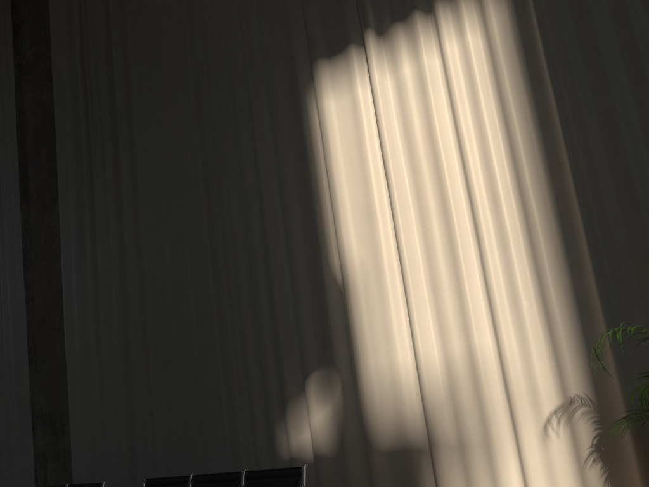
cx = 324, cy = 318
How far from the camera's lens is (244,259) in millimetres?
5626

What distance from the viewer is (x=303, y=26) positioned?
215 inches

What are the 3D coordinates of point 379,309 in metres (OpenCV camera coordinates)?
(0.47, -0.08, 4.76)

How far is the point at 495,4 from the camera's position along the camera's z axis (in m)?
4.38

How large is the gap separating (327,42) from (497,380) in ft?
11.4

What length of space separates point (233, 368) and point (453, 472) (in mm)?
2356

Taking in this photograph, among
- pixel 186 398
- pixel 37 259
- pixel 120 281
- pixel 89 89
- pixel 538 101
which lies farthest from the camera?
pixel 37 259

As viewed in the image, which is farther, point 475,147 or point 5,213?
point 5,213

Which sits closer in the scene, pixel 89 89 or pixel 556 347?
pixel 556 347

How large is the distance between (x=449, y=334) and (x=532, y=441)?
3.25ft

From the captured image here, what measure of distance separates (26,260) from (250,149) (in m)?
4.34

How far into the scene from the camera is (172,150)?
248 inches

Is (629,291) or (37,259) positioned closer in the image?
(629,291)

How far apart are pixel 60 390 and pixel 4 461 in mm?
1422

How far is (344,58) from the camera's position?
5.13 meters

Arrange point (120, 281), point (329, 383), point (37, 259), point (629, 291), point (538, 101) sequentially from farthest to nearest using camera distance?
point (37, 259)
point (120, 281)
point (329, 383)
point (538, 101)
point (629, 291)

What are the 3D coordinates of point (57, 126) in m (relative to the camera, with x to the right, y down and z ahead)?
(-3.63, -2.61, 7.56)

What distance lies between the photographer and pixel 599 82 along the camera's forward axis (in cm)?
393

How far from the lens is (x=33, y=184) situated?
26.5ft

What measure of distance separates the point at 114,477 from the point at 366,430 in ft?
11.3

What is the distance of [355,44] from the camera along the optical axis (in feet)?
16.6

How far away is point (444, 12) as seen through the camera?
181 inches

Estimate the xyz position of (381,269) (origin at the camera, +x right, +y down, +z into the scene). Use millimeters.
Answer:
(489, -423, 4749)
